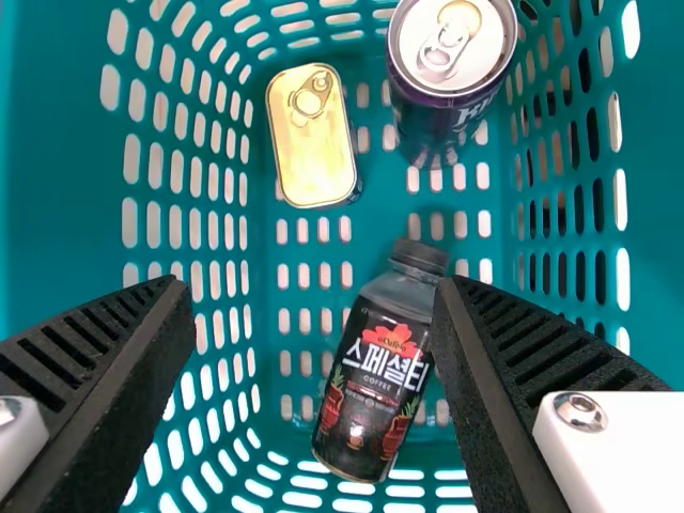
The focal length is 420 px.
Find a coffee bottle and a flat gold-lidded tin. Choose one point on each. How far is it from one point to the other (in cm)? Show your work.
Coffee bottle: at (373, 387), depth ≈ 26.6 cm
Flat gold-lidded tin: at (311, 134), depth ≈ 29.5 cm
Difference across the image ≈ 17.5 cm
Depth difference = 29.5 - 26.6 = 2.9 cm
Distance = √(difference across the image² + depth difference²) = √(17.5² + 2.9²) = 17.7 cm
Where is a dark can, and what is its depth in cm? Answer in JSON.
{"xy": [449, 64], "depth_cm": 18.1}
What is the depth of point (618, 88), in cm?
17.3
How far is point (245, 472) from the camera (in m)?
0.290
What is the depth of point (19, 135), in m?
0.159
